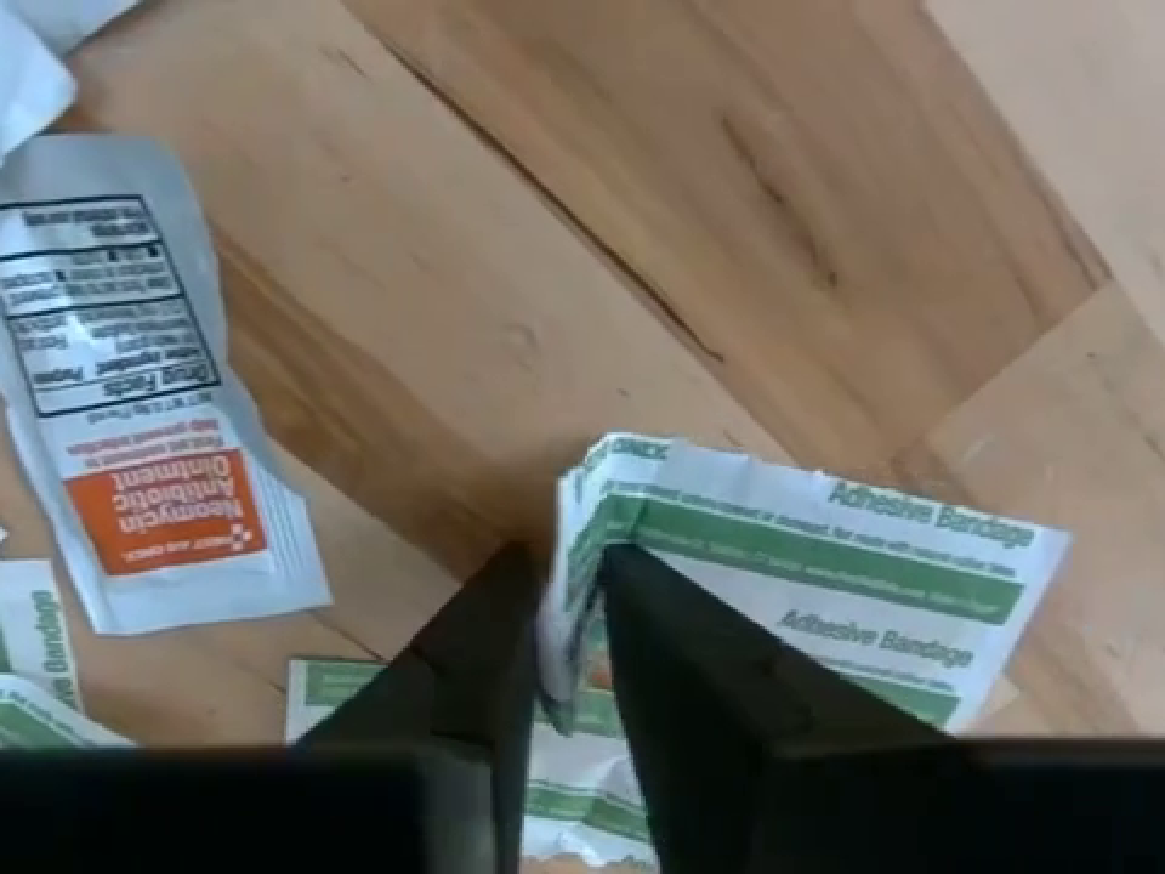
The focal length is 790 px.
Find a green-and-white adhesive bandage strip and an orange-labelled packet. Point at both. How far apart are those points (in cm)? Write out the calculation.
Green-and-white adhesive bandage strip: at (807, 571), depth ≈ 8.8 cm
Orange-labelled packet: at (127, 387), depth ≈ 6.7 cm
Difference across the image ≈ 6.9 cm
Depth difference = 8.8 - 6.7 = 2.1 cm
Distance = sqrt(difference across the image^2 + depth difference^2) = sqrt(6.9^2 + 2.1^2) = 7.2 cm
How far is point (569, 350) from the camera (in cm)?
7.1
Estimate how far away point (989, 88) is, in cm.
6.9
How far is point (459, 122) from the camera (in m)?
0.062
